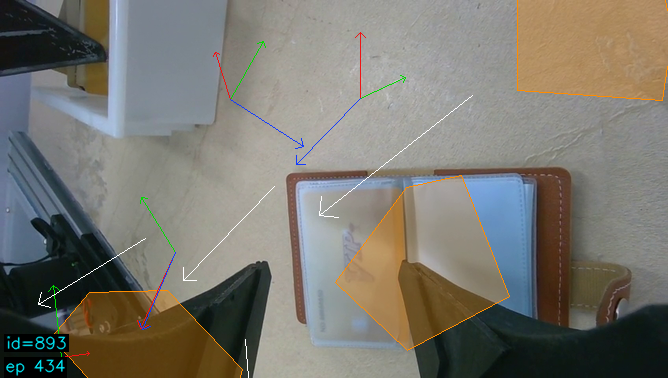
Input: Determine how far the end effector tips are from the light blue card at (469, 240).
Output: Around 2.5 inches to the light blue card at (469, 240).
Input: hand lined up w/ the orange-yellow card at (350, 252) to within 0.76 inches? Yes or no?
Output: no
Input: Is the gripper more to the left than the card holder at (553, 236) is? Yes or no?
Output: yes
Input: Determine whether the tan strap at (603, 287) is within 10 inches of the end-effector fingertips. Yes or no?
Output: yes
